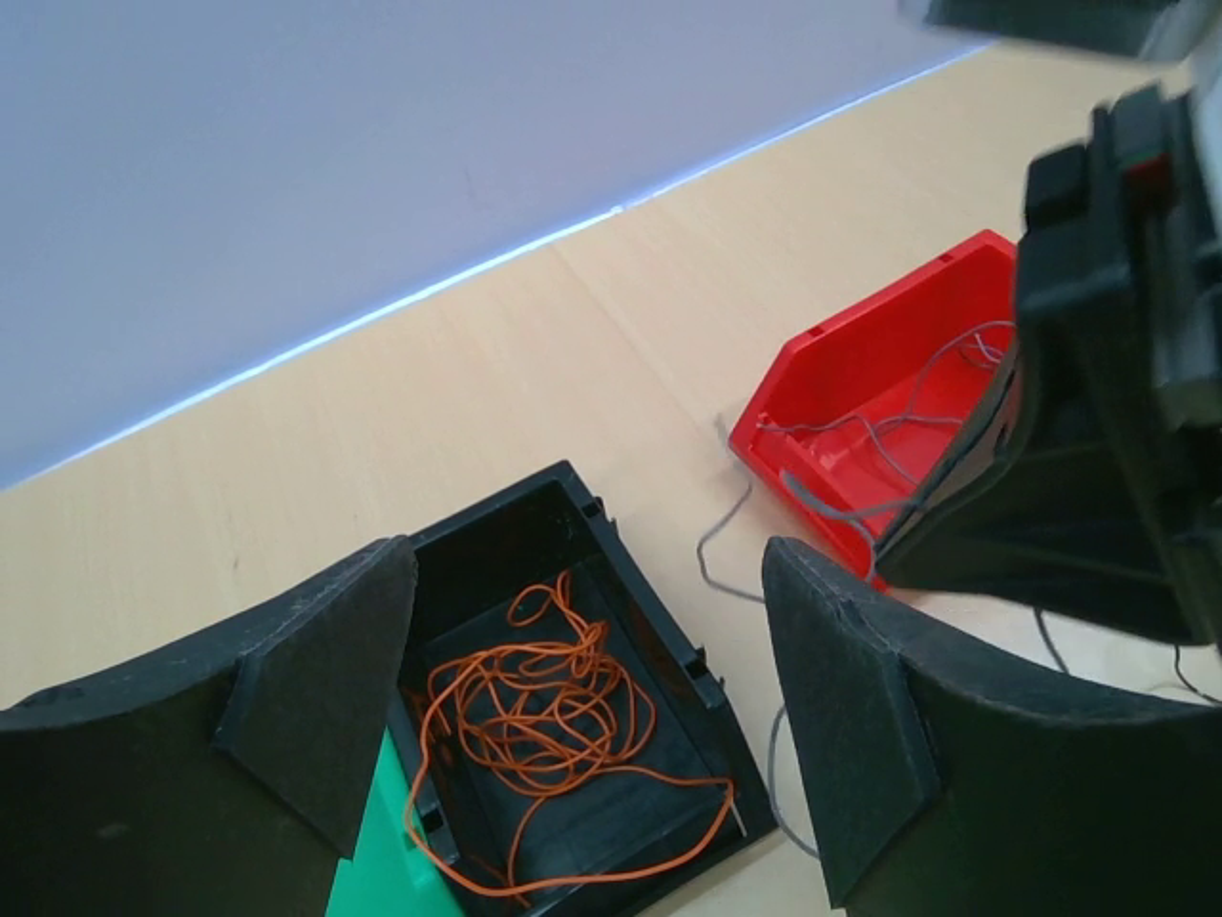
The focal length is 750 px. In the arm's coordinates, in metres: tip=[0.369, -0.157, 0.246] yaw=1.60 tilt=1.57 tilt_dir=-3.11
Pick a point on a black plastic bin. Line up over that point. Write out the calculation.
Black plastic bin: pixel (541, 530)
Spot straight below the gripper: (684, 830)
Gap right in the picture ≈ -0.058 m
Gap up in the picture ≈ 0.128 m
Picture right, in the arm's axes = (cos(yaw), sin(yaw)) = (cos(1.60), sin(1.60)) = (-0.029, 1.000)
Picture up, in the arm's axes = (-sin(yaw), cos(yaw)) = (-1.000, -0.029)
Move = gap right * picture right + gap up * picture up = -0.058 * (-0.029, 1.000) + 0.128 * (-1.000, -0.029) = (-0.126, -0.062) m
New position = tip + move = (0.369, -0.157) + (-0.126, -0.062) = (0.243, -0.219) m
Length of the move = sqrt((-0.126)^2 + (-0.062)^2) = 0.140 m
Lined up before moving (within 0.02 m)? 0.140 >= 0.02, so no
